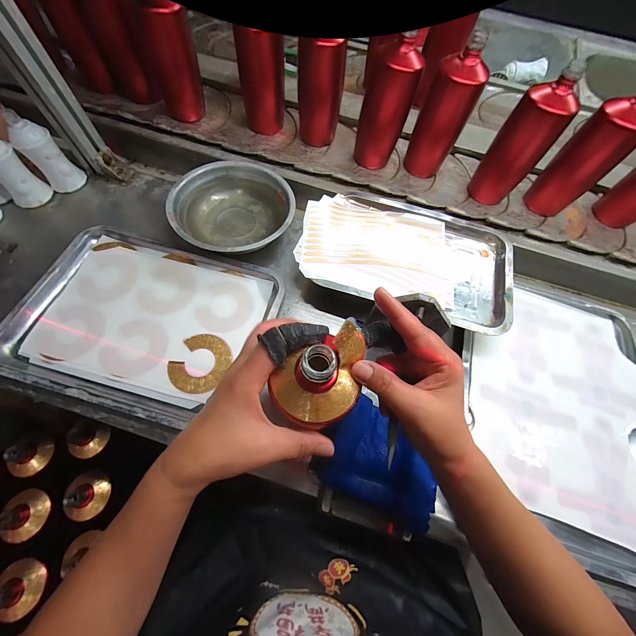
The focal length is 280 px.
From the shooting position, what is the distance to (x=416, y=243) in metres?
0.457

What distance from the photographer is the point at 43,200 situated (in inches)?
19.71

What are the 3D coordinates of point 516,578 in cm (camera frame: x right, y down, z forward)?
(17.1, 22.4, 24.0)

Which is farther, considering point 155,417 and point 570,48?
point 570,48

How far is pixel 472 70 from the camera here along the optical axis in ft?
1.403

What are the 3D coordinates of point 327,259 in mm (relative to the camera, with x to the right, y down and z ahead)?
(14, -89, 425)

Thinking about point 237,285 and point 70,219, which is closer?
point 237,285

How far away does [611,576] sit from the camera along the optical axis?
0.313 meters

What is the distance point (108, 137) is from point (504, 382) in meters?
0.843

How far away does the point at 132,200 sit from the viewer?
530mm

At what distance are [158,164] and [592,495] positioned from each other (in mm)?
912

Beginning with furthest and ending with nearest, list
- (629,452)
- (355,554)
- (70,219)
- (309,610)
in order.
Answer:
(70,219) > (629,452) > (355,554) > (309,610)

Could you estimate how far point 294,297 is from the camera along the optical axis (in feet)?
1.504

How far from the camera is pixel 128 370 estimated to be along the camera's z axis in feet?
1.227

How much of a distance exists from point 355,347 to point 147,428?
283mm

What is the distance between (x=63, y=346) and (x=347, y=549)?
1.509ft

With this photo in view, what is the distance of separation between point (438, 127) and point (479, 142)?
0.170m

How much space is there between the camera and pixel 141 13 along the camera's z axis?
1.588 ft

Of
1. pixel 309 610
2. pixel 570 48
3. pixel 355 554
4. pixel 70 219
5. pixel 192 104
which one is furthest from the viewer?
pixel 570 48

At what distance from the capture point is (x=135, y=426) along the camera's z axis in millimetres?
342

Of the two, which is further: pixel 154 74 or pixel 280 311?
pixel 154 74

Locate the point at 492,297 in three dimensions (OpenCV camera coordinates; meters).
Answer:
(0.264, -0.030, 0.421)

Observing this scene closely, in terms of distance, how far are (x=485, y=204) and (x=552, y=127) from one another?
141 mm
